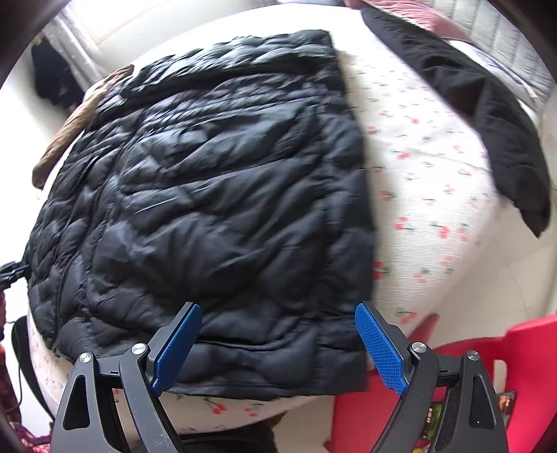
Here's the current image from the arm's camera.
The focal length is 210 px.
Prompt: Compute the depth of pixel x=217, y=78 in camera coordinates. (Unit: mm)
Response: 287

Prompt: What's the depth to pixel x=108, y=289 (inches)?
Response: 6.7

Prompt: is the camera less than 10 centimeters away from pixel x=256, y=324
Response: No.

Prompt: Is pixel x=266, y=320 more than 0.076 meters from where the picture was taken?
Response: Yes.

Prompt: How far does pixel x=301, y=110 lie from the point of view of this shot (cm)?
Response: 21.6

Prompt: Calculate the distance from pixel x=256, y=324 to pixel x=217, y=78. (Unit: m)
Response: 0.389

